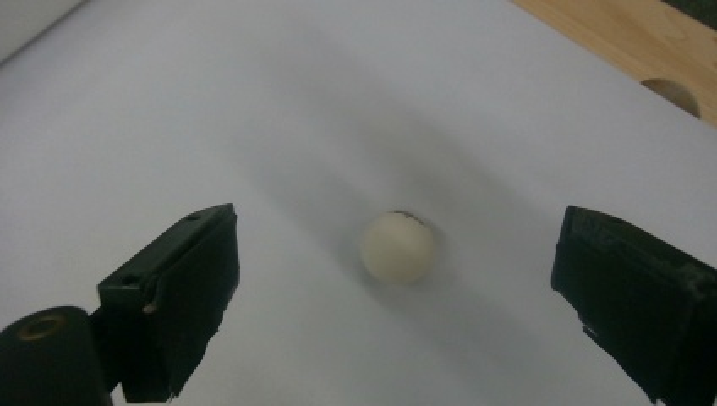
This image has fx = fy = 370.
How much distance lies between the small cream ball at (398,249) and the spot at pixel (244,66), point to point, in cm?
I'd say 16.9 cm.
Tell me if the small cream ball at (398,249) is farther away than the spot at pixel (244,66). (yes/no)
no
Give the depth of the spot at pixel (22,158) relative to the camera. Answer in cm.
Around 23.9 cm.
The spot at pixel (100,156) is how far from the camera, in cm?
The camera is 23.8 cm from the spot at pixel (100,156).
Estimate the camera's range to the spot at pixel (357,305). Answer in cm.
It's about 21.3 cm away.
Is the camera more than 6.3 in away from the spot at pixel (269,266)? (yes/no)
yes
